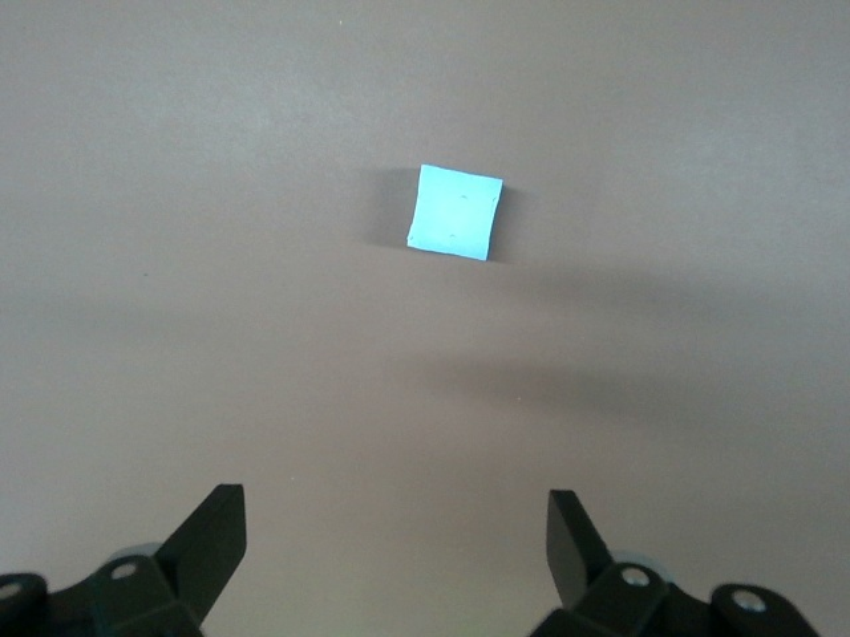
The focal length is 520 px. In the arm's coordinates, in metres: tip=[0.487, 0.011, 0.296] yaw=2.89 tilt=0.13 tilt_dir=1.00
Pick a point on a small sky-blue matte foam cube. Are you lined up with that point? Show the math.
Small sky-blue matte foam cube: pixel (456, 202)
Where the gripper would land: (430, 323)
Offset right in the image ≈ 0.023 m
Offset up in the image ≈ 0.103 m
Image right, in the arm's axes = (cos(yaw), sin(yaw)) = (cos(2.89), sin(2.89)) = (-0.969, 0.249)
Image up, in the arm's axes = (-sin(yaw), cos(yaw)) = (-0.249, -0.969)
Move = offset right × image right + offset up × image up = 0.023 × (-0.969, 0.249) + 0.103 × (-0.249, -0.969) = (-0.048, -0.094) m
Goal = tip + move = (0.487, 0.011) + (-0.048, -0.094) = (0.439, -0.083) m
Distance to move = √((-0.048)² + (-0.094)²) = 0.106 m
Lined up (within 0.02 m)? 0.106 ≥ 0.02, so no
